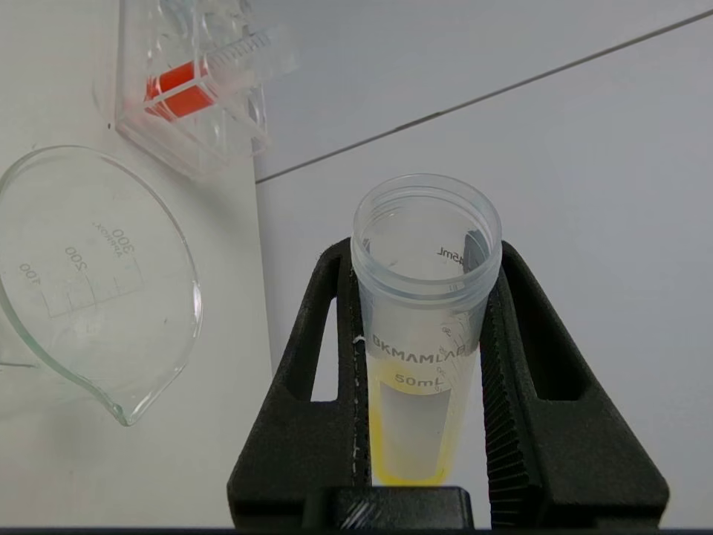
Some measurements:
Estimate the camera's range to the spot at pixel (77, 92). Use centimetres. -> 30.5 centimetres
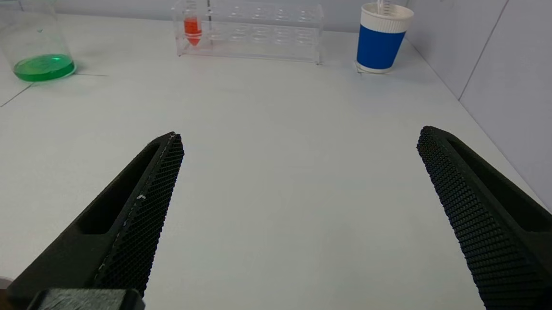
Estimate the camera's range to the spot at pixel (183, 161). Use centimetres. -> 31.3 centimetres
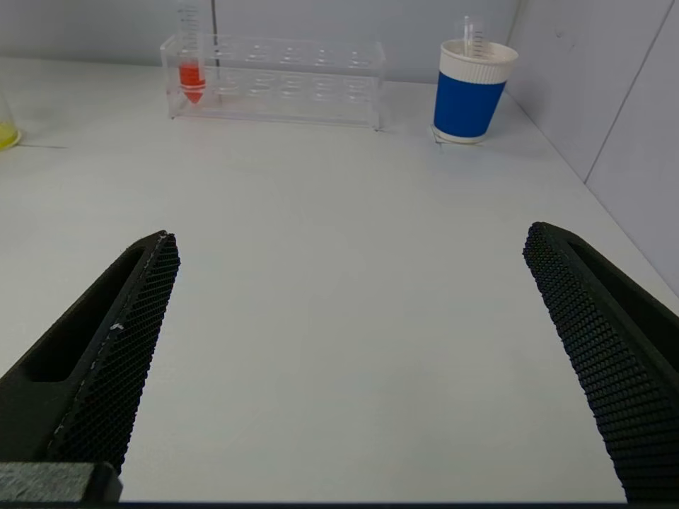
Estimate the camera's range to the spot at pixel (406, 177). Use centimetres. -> 44.2 centimetres
